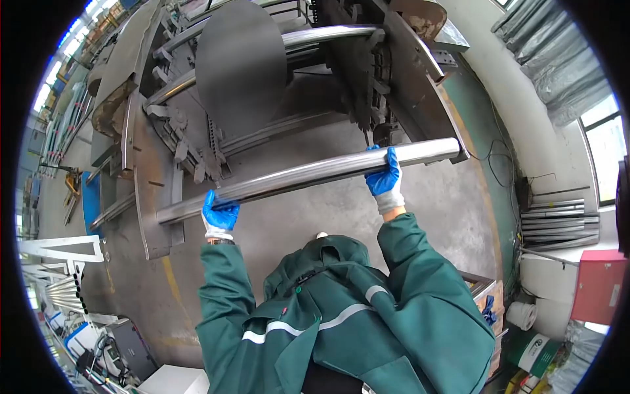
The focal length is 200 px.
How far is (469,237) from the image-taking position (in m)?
1.411

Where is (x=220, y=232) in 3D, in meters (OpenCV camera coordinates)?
(-0.245, 0.064, 0.426)

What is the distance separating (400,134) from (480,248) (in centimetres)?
131.7

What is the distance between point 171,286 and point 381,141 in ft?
6.365

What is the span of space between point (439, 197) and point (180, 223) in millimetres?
1708

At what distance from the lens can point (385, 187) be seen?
463mm

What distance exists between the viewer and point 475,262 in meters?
1.389

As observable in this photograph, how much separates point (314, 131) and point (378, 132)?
0.510m

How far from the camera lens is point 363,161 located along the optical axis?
1.532ft

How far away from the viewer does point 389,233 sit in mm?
443

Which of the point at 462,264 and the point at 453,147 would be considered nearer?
the point at 453,147

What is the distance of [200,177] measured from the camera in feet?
2.399

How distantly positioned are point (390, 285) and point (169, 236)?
678 mm

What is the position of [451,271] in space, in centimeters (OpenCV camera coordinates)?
(19.8, 10.3, 25.7)

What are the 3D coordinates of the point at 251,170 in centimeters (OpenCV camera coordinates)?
(-55.6, -27.0, 144.2)

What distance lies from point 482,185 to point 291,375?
6.599 ft

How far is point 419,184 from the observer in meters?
1.490

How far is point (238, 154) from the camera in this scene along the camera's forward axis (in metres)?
1.400

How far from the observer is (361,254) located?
0.599 m

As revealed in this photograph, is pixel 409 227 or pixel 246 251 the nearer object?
pixel 409 227
